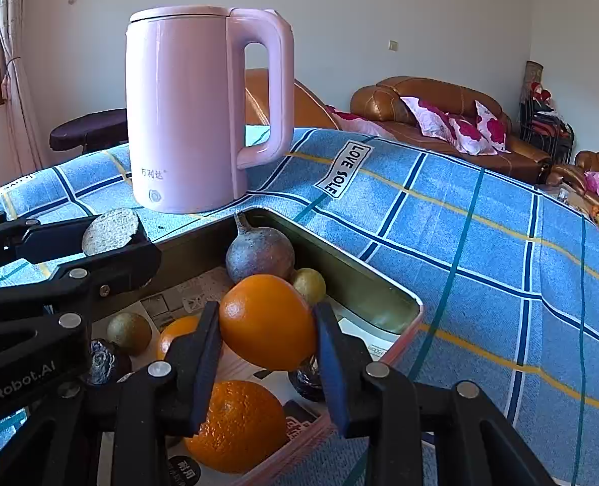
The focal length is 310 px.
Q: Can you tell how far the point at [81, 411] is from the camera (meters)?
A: 0.053 meters
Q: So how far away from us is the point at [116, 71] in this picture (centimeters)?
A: 155.2 centimeters
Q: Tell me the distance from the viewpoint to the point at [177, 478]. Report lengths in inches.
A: 4.3 inches
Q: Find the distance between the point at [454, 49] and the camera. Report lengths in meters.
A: 2.378 meters
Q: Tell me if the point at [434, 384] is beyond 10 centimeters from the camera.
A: yes
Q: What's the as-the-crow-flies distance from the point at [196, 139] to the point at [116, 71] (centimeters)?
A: 197.0 centimeters
